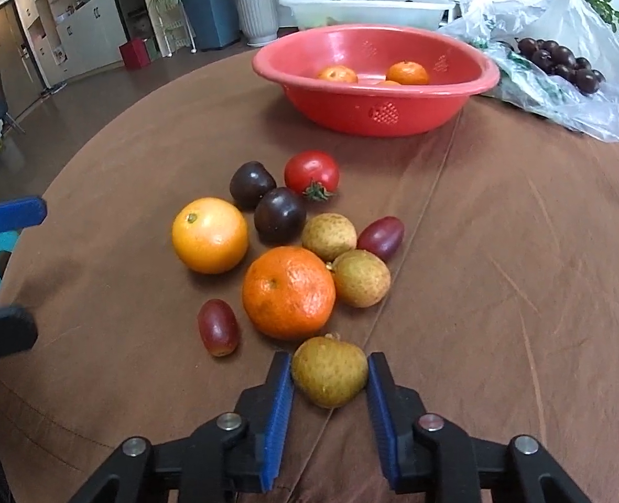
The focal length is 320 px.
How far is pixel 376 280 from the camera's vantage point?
0.13 meters

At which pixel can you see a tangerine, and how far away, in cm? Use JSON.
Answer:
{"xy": [289, 292], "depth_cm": 11.8}

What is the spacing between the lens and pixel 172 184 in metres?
0.22

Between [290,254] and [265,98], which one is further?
[265,98]

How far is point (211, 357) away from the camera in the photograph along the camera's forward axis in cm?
13.6

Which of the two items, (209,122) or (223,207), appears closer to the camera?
(223,207)

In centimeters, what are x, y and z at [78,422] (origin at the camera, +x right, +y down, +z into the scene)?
(-12.4, 8.5, 11.7)

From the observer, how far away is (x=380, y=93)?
159 mm

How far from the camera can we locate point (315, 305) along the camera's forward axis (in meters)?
0.12

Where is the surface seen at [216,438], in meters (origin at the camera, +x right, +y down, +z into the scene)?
(-0.024, 0.046, 0.068)

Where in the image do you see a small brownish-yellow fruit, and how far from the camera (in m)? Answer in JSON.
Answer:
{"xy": [330, 372], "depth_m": 0.102}

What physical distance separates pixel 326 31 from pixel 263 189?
0.21m

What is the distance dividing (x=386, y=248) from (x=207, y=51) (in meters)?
2.73

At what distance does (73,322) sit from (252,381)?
0.420 ft

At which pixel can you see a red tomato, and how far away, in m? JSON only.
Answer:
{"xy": [312, 173], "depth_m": 0.171}

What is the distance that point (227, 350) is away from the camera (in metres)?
0.13

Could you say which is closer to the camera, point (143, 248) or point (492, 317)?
point (492, 317)

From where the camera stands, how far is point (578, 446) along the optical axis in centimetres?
8.3

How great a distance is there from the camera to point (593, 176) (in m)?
0.19

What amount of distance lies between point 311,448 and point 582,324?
14.8 cm

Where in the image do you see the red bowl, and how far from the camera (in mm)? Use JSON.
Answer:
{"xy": [380, 111], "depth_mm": 184}
